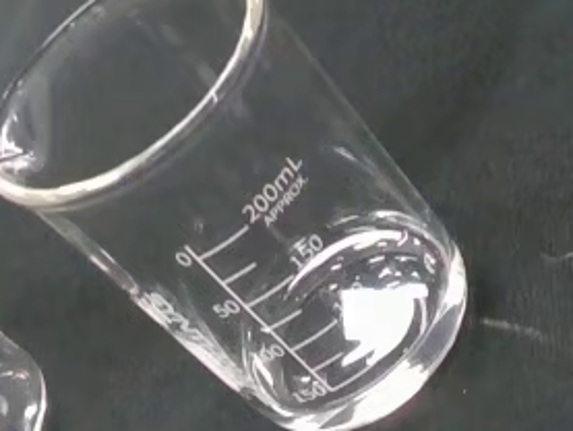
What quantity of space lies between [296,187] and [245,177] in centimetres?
1.4

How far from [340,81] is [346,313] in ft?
0.41

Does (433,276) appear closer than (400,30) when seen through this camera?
Yes

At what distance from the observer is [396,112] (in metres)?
0.35

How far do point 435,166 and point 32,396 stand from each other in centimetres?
13.1

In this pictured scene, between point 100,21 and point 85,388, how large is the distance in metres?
0.12

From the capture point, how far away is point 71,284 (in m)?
0.39

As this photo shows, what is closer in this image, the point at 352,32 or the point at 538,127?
the point at 538,127

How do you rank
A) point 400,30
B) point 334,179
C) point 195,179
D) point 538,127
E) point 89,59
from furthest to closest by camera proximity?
point 400,30 > point 538,127 > point 89,59 > point 334,179 > point 195,179

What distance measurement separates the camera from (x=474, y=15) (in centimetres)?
36.2

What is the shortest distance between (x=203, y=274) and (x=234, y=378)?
41 millimetres

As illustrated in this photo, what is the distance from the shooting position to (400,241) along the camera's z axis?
0.28m

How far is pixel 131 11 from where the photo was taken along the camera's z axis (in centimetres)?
28.2

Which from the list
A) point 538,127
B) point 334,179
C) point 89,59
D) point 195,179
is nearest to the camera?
point 195,179

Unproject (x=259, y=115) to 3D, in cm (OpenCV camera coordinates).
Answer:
(-0.5, -1.9, 24.2)

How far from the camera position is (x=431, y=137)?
13.40 inches

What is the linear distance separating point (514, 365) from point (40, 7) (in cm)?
31.6

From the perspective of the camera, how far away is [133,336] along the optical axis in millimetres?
361

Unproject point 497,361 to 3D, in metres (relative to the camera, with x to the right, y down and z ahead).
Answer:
(0.047, 0.033, 0.281)

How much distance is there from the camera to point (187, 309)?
26.3 cm

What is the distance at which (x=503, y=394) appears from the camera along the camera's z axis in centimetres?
27.4

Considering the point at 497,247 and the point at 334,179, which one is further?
the point at 497,247

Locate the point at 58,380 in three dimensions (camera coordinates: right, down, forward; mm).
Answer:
(-64, 47, 368)
